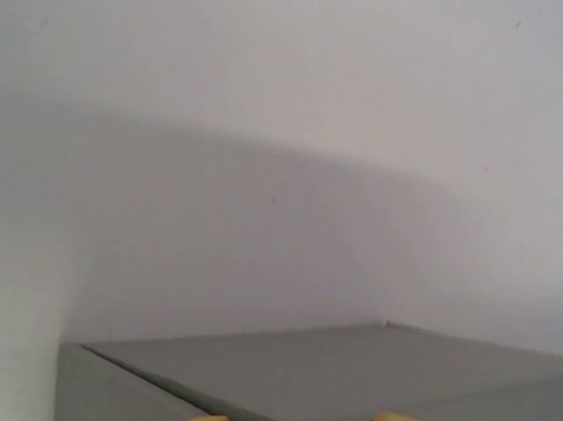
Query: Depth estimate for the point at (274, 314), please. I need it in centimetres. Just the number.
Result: 21.8
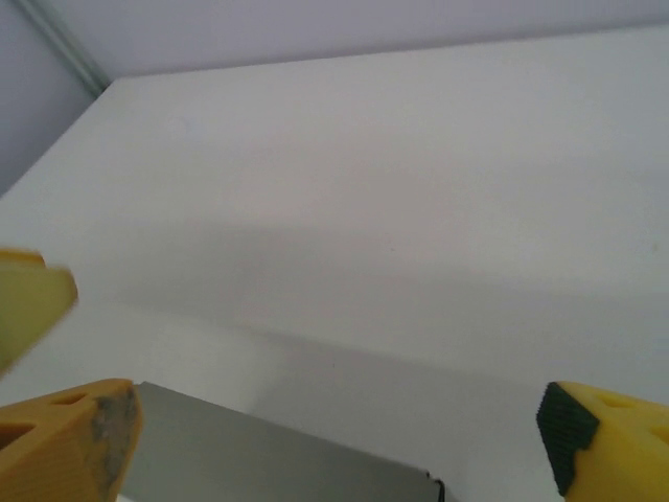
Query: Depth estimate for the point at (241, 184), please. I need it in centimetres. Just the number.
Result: 43.3
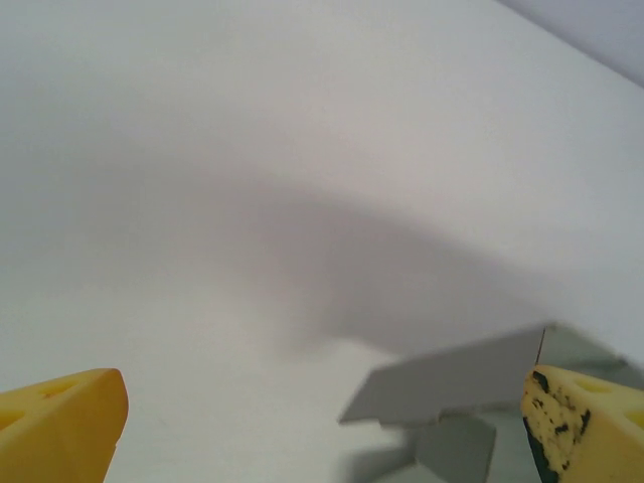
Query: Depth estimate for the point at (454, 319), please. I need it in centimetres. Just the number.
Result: 28.8
